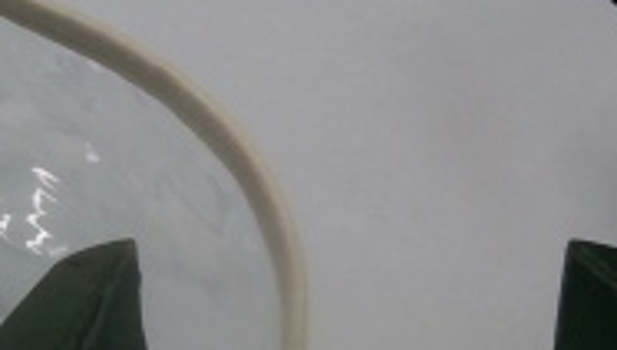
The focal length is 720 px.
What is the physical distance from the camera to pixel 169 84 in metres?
0.147

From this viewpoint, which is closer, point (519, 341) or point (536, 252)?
point (519, 341)

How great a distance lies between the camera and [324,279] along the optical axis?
15.06 inches

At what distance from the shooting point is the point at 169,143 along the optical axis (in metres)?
0.397

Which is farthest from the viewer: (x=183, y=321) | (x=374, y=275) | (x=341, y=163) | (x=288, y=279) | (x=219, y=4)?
(x=219, y=4)

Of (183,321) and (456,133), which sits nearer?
(183,321)

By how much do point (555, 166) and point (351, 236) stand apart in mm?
176

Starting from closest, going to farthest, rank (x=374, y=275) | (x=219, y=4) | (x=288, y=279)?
(x=288, y=279) → (x=374, y=275) → (x=219, y=4)

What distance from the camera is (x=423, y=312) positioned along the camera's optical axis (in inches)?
15.51

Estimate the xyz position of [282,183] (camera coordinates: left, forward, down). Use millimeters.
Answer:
(16, 408, 5)

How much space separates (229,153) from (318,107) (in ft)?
1.016

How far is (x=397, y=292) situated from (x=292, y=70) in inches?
6.20

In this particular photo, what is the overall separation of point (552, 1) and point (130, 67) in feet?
1.728

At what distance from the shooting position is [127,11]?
0.440 meters

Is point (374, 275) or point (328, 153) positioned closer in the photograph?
point (374, 275)

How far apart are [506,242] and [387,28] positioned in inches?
6.86

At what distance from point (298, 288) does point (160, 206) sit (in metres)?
0.254

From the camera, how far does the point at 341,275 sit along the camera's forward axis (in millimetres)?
388

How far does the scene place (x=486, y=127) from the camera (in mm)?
496

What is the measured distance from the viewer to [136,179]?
37.7 cm

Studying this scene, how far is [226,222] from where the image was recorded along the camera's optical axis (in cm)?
38.1

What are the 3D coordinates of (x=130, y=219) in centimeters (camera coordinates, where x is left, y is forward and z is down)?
(9.2, 36.2, 2.3)

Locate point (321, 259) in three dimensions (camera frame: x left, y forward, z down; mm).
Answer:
(-7, 389, 46)
